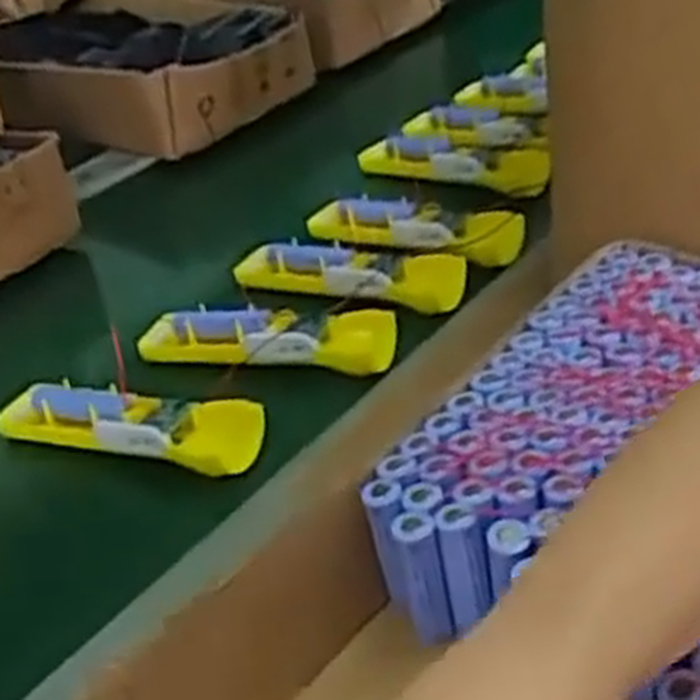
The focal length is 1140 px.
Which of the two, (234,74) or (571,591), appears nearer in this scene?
(571,591)

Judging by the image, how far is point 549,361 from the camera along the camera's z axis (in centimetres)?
55.9

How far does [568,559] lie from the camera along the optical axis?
1.101ft

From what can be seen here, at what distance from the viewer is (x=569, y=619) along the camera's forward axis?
0.318 m

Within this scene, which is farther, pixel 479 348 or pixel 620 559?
pixel 479 348

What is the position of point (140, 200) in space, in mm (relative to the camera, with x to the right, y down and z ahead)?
(-175, -125, 975)

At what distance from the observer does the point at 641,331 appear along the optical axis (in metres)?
0.567

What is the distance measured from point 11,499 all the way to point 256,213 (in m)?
0.406

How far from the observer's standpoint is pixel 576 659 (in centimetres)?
31.0

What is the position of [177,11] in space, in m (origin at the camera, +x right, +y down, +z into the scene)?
(-0.162, -0.319, 1.105)

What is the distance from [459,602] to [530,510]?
56 millimetres

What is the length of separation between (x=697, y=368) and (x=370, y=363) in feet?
0.689

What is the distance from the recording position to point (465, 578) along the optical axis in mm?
484

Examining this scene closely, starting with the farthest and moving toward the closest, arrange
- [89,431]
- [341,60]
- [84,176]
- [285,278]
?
[341,60]
[84,176]
[285,278]
[89,431]

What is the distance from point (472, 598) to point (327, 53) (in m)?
0.710

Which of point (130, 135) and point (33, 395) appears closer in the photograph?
point (33, 395)

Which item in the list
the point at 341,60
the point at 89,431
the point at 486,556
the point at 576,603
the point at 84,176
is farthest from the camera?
the point at 341,60

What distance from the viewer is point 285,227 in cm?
105.9

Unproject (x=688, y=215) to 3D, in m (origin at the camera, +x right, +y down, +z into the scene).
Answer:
(0.209, -0.083, 0.699)

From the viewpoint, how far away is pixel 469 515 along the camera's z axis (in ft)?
1.552

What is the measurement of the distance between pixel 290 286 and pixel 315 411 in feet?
0.470

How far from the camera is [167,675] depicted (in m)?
0.428

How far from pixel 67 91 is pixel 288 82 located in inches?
7.89
